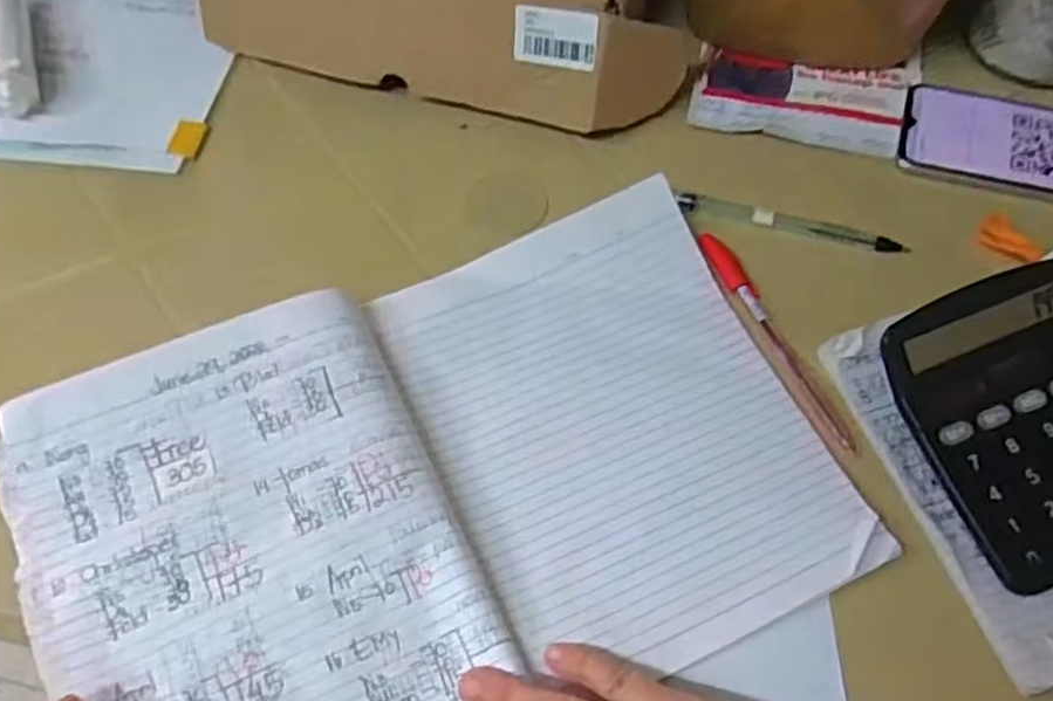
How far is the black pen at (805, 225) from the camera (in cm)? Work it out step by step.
Edges: (675, 201), (908, 249)
Physical size parallel to the image plane: about 14.0 cm
Apparent size = sqrt((908 - 675)^2 + (249 - 201)^2) = 238 px
Focal length: about 820 px
Depth = focal length * physical size / apparent size = 820 * 14.0 / 238 = 48.2 cm
